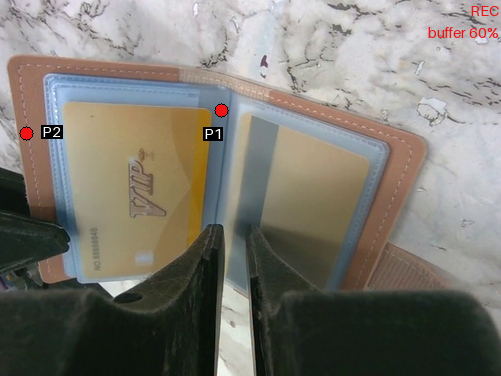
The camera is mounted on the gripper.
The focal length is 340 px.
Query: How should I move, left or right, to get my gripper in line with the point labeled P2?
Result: left
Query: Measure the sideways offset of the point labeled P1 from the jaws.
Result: left: 5 mm
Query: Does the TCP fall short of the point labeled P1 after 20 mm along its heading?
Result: yes
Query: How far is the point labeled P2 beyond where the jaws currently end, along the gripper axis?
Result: about 15 mm
